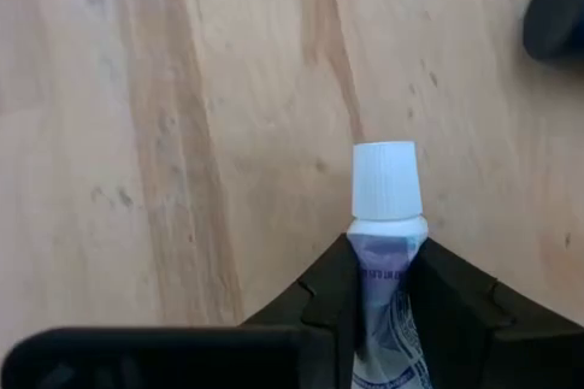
Hey, how wide's the cap at pixel (384,177)? [millimetres] Tell me briefly.
The cap at pixel (384,177) is roughly 16 mm across.

I'm wondering how far the cap at pixel (384,177) is from the silvery-white tube at pixel (387,233). [millimetres] Answer in a sentence.
A straight line from the silvery-white tube at pixel (387,233) to the cap at pixel (384,177) would be 13 mm long.

From this vantage point, how far off is the silvery-white tube at pixel (387,233)? [millimetres] Answer in a sentence.
The depth of the silvery-white tube at pixel (387,233) is 89 mm.

